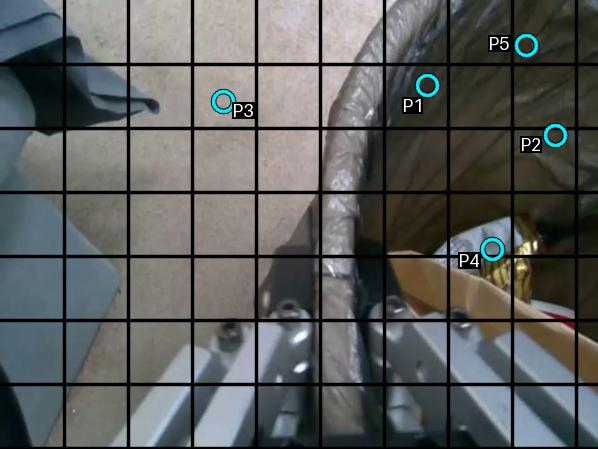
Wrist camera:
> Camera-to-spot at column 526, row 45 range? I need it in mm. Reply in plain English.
The depth is 169 mm.
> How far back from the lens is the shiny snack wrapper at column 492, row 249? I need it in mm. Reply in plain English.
Estimated at 247 mm.
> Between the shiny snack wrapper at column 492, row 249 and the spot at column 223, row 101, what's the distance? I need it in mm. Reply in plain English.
437 mm or so.
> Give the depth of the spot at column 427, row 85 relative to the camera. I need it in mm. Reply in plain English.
Around 168 mm.
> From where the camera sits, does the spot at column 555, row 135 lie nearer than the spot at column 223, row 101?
Yes
